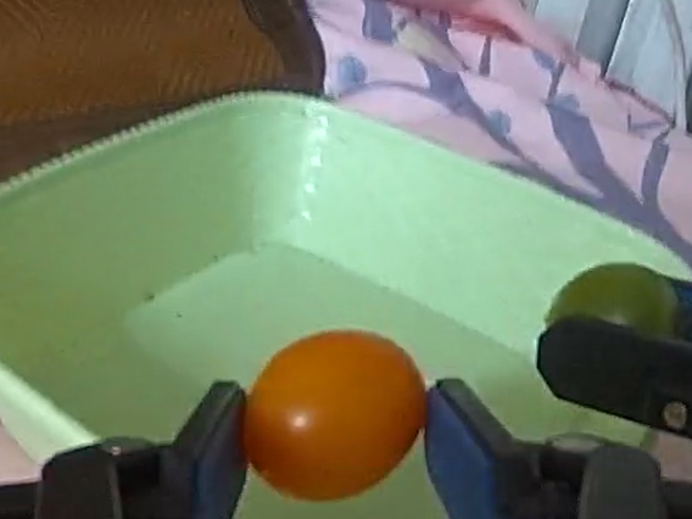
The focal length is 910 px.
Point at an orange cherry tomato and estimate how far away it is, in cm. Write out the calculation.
Pixel: (338, 407)
Opposite edges: (335, 331), (335, 498)
Size in pixels = 498 - 331 = 167 px
Physical size ~ 2.6 cm
Depth = focal length * physical size / size in pixels = 910 * 2.6 / 167 = 14.2 cm
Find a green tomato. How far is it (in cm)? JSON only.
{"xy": [635, 297], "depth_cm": 17.9}
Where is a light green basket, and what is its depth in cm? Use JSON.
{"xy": [141, 269], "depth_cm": 27.8}
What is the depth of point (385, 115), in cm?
44.5
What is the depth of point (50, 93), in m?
0.378
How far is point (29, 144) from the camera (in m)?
0.342
